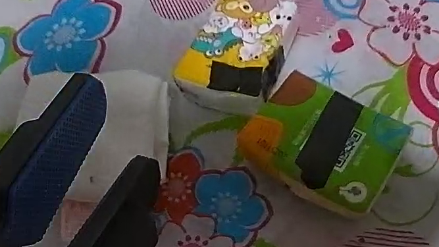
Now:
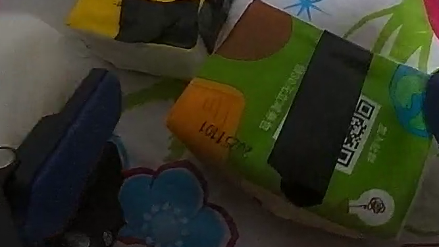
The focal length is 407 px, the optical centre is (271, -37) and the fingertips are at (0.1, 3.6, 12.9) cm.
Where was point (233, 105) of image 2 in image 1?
[277, 130]
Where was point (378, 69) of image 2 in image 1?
[366, 114]
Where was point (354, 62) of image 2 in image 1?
[352, 109]
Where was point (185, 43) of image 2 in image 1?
[252, 93]
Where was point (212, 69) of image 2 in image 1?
[266, 110]
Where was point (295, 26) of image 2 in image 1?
[318, 87]
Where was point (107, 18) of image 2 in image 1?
[201, 74]
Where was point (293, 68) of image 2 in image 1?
[314, 111]
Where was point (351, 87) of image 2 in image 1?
[349, 123]
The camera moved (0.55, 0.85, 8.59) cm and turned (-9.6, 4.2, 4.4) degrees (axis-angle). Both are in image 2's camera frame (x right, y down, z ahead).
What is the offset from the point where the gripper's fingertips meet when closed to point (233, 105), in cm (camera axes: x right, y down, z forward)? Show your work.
Match in image 1: (277, 130)
Lens distortion: too large to triangulate
Depth by eye: about 10.7 cm
Right of the camera: about -1.1 cm
Down from the camera: about 3.9 cm
Offset = (right, down, depth) - fingertips = (-1.1, 3.9, 10.7) - (0.1, 3.6, 12.9) = (-1.2, 0.3, -2.2) cm
Is that point where the fingertips would close? yes
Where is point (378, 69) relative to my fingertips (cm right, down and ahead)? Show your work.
Match in image 1: (366, 114)
Lens distortion: too large to triangulate
Depth by eye: about 11.3 cm
Right of the camera: about 3.1 cm
Down from the camera: about 3.1 cm
Offset = (right, down, depth) - fingertips = (3.1, 3.1, 11.3) - (0.1, 3.6, 12.9) = (3.0, -0.5, -1.6) cm
Is that point where the fingertips would close? maybe
